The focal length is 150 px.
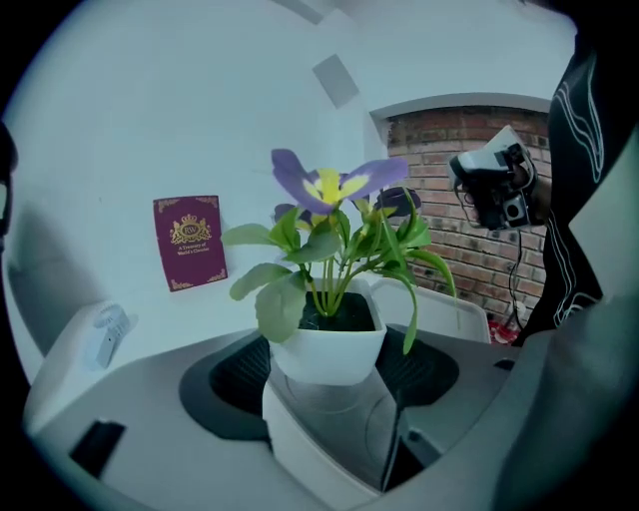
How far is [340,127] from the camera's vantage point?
0.56m

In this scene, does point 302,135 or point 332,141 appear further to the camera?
point 332,141

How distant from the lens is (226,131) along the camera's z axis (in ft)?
1.04

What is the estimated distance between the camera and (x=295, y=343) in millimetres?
66

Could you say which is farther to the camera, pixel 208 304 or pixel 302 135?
pixel 302 135

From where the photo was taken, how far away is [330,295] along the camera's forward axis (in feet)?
0.31

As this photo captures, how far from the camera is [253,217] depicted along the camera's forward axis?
44.4 centimetres

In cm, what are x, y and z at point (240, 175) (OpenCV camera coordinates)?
(-23.6, -23.6, 38.5)

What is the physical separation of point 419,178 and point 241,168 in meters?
0.71

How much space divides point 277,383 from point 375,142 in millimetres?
837

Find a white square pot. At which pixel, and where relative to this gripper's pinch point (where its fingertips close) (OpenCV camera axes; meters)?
(329, 344), offset (-0.003, -0.012, -0.047)

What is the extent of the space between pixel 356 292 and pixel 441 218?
2.214ft

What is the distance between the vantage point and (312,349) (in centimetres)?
6.6

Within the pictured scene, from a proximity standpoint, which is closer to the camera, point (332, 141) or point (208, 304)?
point (208, 304)

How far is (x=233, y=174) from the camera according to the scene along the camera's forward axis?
37.1cm

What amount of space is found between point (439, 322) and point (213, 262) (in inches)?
19.37

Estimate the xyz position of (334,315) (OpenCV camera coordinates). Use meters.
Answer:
(0.009, 0.039, 0.092)

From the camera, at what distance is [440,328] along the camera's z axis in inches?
7.03
